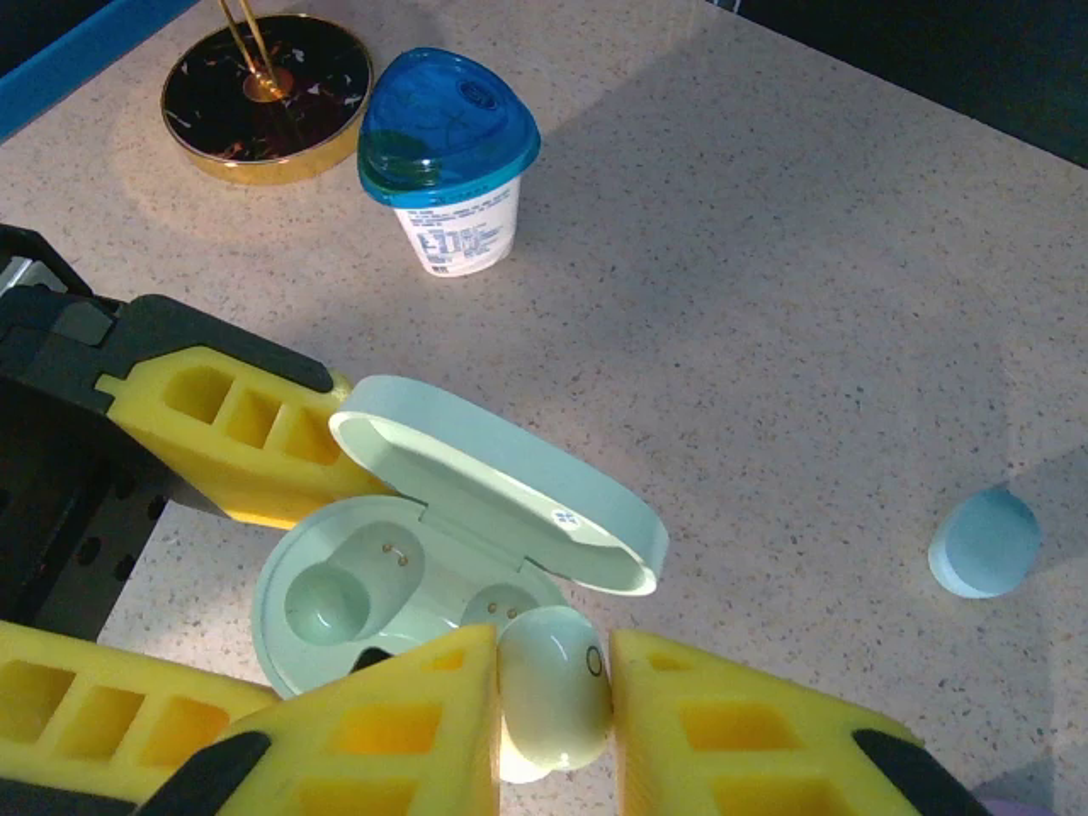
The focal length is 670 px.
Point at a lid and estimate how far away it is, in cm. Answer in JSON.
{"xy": [447, 135], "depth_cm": 35.2}
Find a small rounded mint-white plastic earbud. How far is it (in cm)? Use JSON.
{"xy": [553, 679], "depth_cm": 9.0}
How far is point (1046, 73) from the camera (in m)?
0.442
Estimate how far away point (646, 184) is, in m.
0.466
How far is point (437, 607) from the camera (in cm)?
11.7
